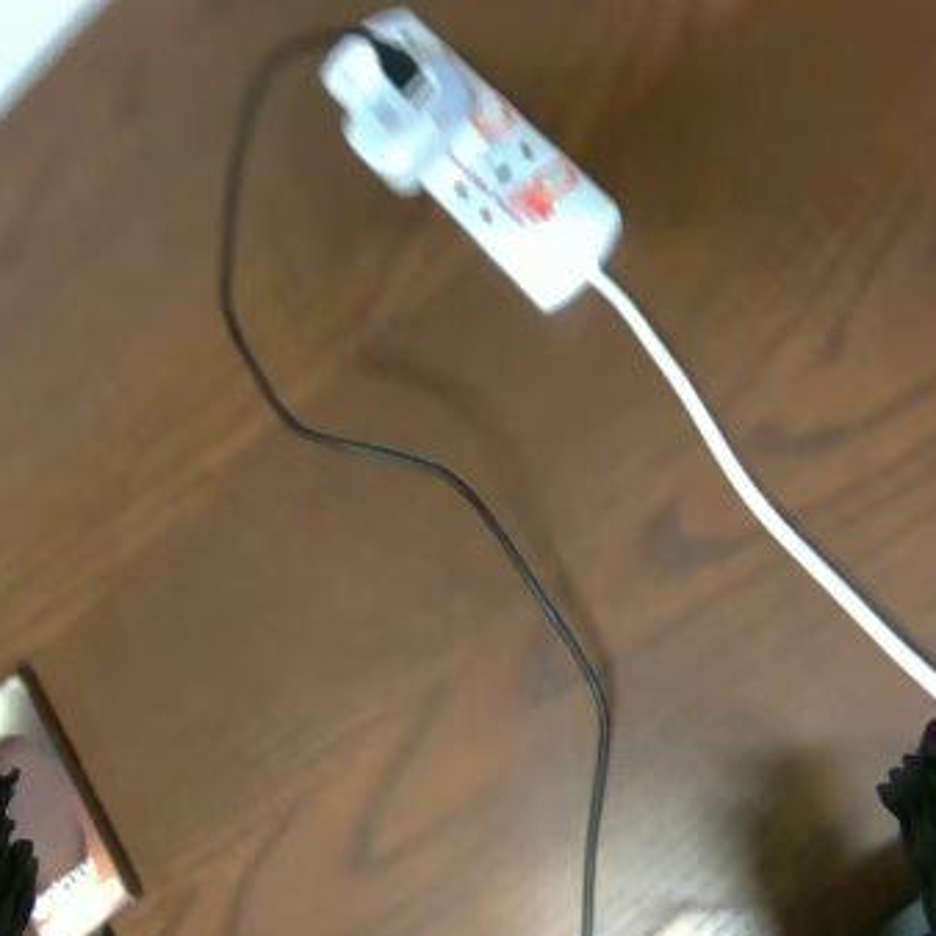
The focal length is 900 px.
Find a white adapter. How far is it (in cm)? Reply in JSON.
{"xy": [441, 137], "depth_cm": 48.4}
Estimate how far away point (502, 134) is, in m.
0.494
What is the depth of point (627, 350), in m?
0.479
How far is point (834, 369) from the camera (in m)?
0.443
